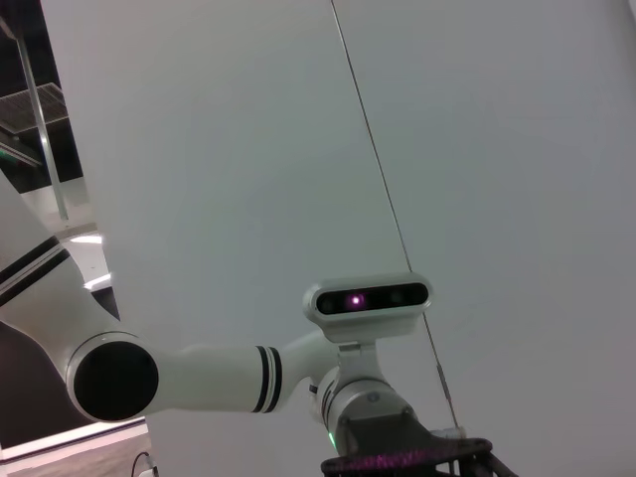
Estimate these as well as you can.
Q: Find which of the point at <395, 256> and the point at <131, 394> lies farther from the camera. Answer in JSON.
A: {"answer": "point at <395, 256>"}
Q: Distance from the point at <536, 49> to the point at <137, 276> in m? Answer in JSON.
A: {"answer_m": 0.608}
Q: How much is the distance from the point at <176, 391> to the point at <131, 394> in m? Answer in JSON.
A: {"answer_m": 0.035}
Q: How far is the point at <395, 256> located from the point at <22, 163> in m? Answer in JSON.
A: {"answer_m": 3.952}
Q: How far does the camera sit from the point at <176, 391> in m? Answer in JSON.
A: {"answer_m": 0.460}
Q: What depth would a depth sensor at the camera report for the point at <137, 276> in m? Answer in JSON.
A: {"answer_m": 0.804}
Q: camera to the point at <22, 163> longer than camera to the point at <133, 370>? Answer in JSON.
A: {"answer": true}
